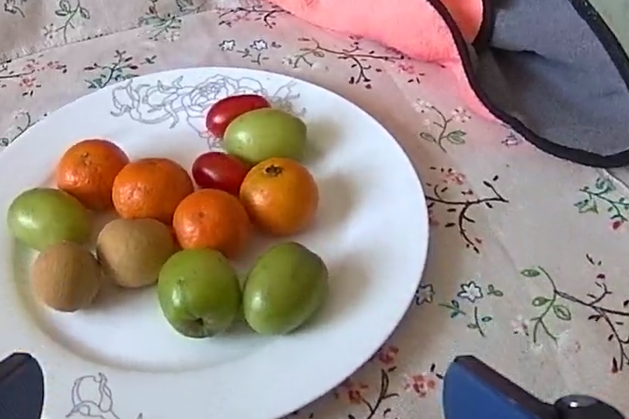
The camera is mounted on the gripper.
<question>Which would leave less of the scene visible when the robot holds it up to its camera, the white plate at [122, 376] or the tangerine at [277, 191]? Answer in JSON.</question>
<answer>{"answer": "the white plate"}</answer>
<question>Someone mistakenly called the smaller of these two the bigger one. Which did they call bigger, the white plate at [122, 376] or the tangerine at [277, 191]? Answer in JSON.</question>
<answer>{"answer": "the tangerine"}</answer>
